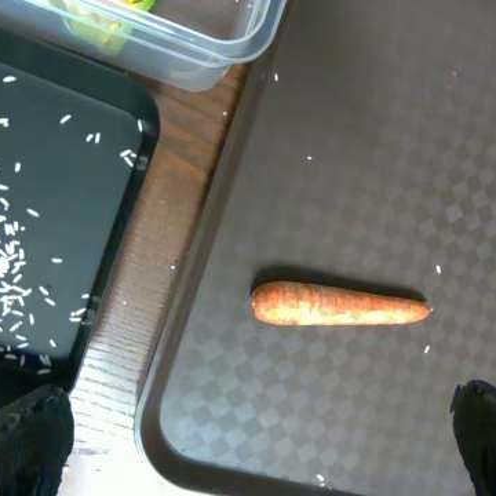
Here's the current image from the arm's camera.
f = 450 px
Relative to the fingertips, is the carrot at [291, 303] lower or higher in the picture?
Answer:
Higher.
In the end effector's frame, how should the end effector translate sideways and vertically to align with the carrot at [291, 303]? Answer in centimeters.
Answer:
Right: 2.0 cm, then down: 8.3 cm.
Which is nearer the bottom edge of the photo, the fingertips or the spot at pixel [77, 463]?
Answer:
The spot at pixel [77, 463].
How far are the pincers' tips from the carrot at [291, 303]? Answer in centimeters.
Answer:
18.8 cm.
